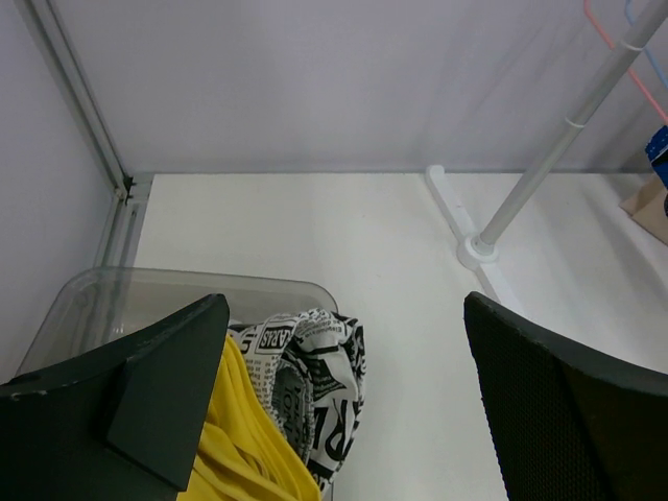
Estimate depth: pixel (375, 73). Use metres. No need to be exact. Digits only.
0.60
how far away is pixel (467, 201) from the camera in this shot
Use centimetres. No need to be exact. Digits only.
71
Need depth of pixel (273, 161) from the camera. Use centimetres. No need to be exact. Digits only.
71
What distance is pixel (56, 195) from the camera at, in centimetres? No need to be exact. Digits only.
51
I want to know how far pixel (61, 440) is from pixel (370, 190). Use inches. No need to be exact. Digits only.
26
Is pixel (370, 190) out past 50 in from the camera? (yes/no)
No
